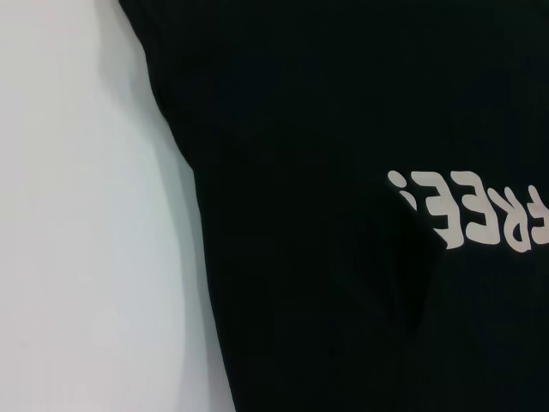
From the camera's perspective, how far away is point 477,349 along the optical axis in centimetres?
30.6

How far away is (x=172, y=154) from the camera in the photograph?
249mm

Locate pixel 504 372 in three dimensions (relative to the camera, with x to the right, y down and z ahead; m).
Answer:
(0.140, 0.097, 0.313)

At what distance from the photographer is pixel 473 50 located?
44.2 centimetres

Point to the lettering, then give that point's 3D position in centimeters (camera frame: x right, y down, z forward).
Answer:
(489, 225), at (14.9, 1.1, 35.5)

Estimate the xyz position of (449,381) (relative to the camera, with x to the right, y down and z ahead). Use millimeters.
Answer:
(98, 94, 286)

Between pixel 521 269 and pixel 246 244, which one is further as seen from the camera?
pixel 521 269

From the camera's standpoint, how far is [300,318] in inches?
9.77

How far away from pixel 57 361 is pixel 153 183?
0.279 ft

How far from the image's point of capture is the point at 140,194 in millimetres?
231

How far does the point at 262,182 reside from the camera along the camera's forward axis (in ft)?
0.873

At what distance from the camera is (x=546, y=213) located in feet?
1.320

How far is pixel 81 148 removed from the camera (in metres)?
0.224

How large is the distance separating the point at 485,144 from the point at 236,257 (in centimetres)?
24.4

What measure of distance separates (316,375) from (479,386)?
115 mm

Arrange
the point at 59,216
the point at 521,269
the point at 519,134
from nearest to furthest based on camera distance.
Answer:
the point at 59,216 < the point at 521,269 < the point at 519,134

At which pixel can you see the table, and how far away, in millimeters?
(76, 215), 212 millimeters

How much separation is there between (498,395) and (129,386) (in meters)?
0.216

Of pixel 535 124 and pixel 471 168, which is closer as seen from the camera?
pixel 471 168
